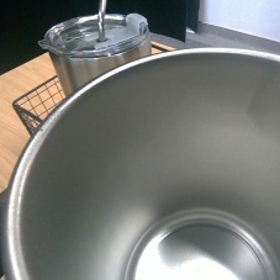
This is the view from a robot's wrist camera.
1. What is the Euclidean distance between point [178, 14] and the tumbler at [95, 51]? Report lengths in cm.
Roughly 129.9 centimetres.
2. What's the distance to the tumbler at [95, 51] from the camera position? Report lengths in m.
Roughly 0.210 metres.
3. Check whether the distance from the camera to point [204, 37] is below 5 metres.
Yes.
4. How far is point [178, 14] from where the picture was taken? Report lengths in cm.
Roughly 135.2 centimetres.
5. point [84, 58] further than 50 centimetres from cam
No.
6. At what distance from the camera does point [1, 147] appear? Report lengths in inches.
Roughly 15.8 inches.
